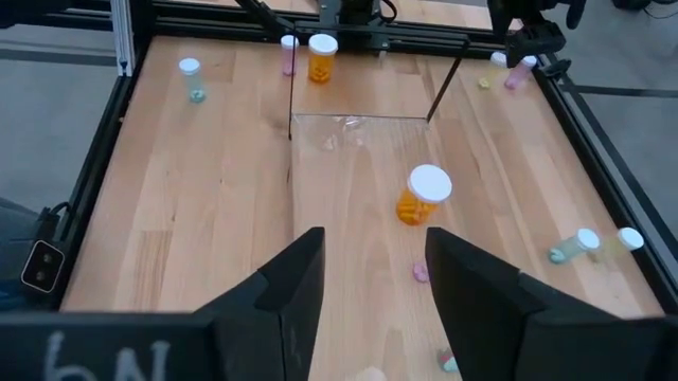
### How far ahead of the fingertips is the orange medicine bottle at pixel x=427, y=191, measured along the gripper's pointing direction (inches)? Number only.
9.3

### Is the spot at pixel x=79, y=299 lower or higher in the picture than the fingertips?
lower

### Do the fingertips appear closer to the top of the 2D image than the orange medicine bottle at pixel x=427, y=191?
no

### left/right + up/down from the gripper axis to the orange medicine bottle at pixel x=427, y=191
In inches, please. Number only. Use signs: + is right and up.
+3.2, -2.8

